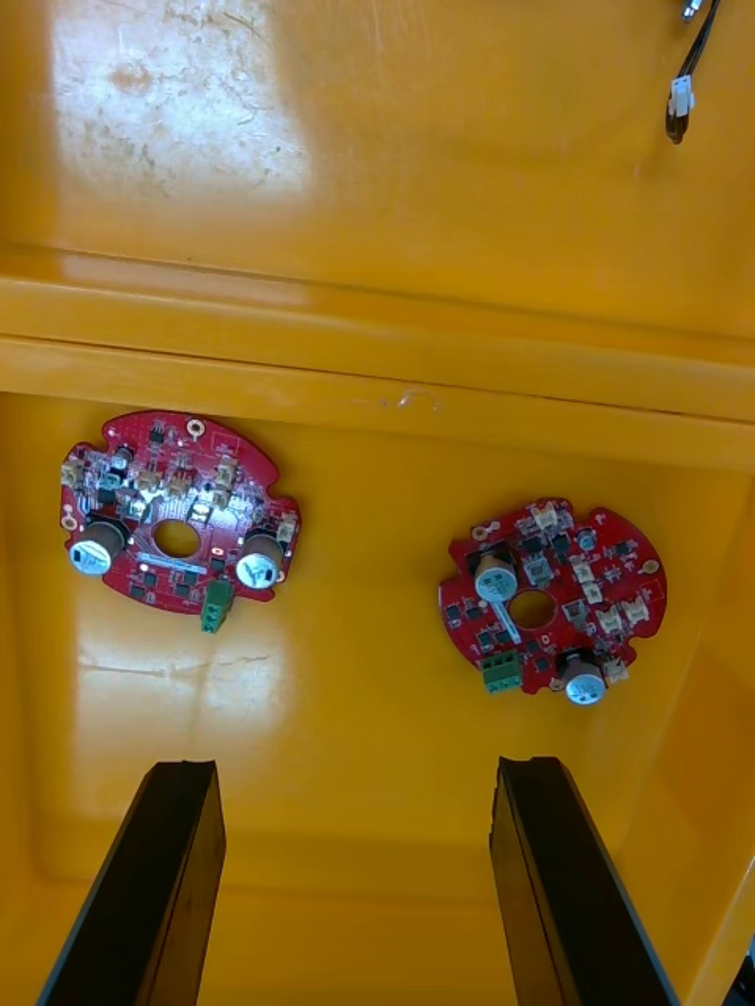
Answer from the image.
Prompt: gripper aperture needed for the circuit board at pixel (x=596, y=585)?
Response: around 91 mm

Prompt: Estimate how far the circuit board at pixel (x=596, y=585) lies from the green connector block at pixel (x=219, y=599) in the physical scene.
Response: around 152 mm

